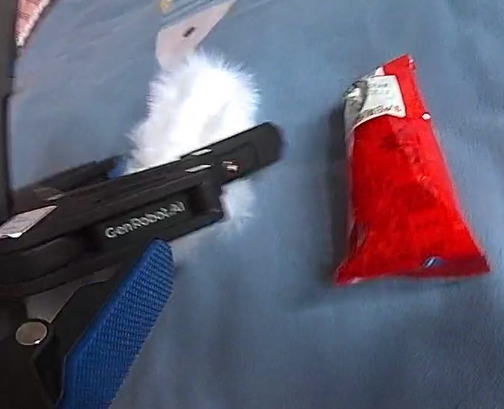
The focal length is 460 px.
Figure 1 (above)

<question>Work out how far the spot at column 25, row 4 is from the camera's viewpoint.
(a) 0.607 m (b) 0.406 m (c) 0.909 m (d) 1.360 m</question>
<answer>a</answer>
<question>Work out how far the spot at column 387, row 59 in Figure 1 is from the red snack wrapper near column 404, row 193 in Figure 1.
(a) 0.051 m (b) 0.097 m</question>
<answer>b</answer>
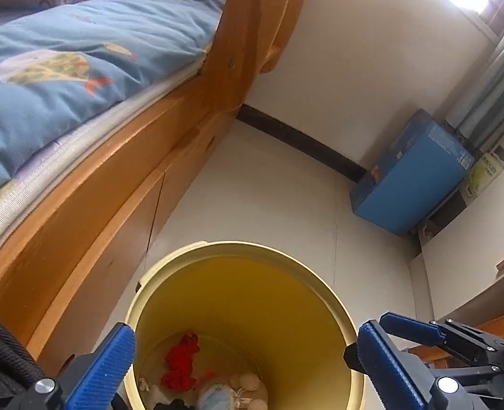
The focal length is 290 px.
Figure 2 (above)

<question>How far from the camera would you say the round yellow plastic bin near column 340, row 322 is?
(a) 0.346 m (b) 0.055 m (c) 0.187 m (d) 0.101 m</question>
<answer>a</answer>
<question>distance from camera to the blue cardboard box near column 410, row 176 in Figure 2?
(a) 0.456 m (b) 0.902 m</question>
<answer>b</answer>
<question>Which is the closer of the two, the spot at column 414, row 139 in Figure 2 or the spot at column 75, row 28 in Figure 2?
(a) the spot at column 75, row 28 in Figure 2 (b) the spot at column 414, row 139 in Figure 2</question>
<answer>a</answer>
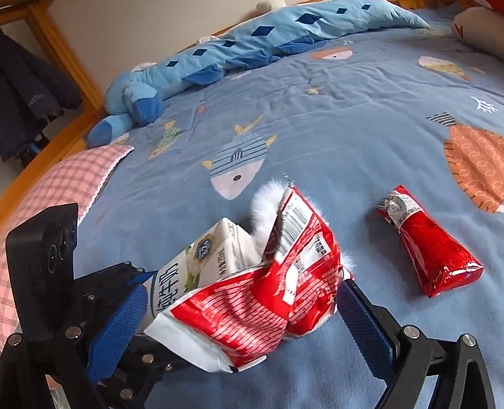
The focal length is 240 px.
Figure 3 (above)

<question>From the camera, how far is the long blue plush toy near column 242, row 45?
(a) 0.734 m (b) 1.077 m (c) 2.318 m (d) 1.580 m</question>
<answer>a</answer>
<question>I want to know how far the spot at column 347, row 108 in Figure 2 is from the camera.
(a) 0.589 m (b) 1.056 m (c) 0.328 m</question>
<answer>b</answer>
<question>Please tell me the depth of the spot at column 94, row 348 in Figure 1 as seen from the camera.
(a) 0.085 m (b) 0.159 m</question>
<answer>a</answer>
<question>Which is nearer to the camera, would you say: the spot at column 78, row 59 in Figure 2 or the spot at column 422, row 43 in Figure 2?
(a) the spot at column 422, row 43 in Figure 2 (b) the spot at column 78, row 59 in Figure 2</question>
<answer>b</answer>
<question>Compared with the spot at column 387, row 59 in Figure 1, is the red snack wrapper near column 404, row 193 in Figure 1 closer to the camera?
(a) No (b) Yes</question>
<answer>b</answer>
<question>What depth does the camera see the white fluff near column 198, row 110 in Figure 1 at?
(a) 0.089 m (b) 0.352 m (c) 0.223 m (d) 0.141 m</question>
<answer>c</answer>
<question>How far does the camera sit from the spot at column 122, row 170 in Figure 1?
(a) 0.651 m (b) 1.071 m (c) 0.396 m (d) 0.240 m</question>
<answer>d</answer>
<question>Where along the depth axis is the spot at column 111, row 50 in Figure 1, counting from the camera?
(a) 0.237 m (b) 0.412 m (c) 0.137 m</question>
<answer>b</answer>
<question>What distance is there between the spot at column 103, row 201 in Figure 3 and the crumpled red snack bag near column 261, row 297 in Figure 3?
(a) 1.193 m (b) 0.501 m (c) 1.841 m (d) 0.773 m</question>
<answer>b</answer>
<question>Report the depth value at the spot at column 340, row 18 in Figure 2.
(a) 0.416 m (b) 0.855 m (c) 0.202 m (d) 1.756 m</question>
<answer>b</answer>
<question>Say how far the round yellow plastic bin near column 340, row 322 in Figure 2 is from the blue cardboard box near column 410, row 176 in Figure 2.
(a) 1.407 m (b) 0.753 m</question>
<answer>b</answer>
